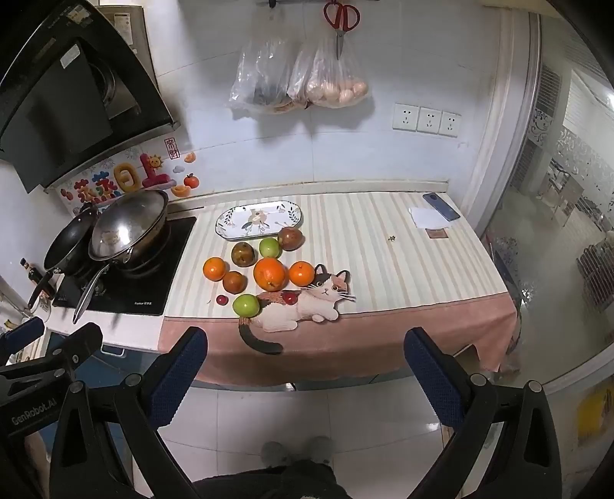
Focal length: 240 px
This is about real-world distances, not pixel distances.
A straight line from point column 119, row 156 to point column 331, row 395 would be 145.7 cm long.
A string stretched from point column 413, row 180 to point column 332, row 220 would measure 38.6 cm.
From the lens, point column 331, row 395 is about 109.4 cm away.
